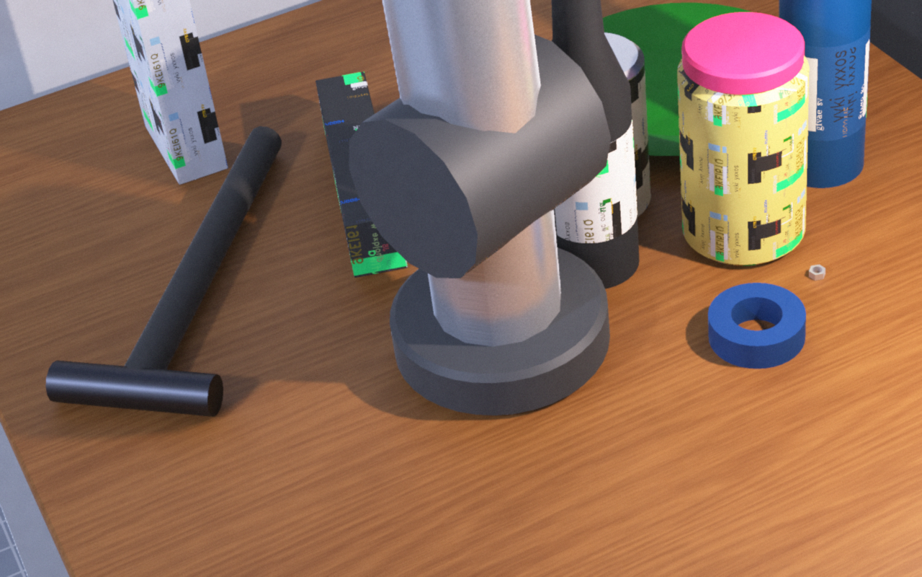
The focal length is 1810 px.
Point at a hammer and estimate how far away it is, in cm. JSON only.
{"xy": [175, 311], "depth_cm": 119.3}
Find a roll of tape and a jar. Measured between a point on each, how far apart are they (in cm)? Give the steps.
Roll of tape: pixel (756, 342), depth ≈ 111.8 cm
Jar: pixel (743, 138), depth ≈ 113.2 cm
Offset across the image ≈ 12.7 cm
Depth offset = 113.2 - 111.8 = 1.4 cm
Distance = √(offset across the image² + depth offset²) = √(12.7² + 1.4²) = 12.8 cm
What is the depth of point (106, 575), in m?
1.051
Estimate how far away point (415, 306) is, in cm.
115.3
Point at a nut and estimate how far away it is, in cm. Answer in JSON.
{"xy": [817, 272], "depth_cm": 119.2}
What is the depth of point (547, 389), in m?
1.108
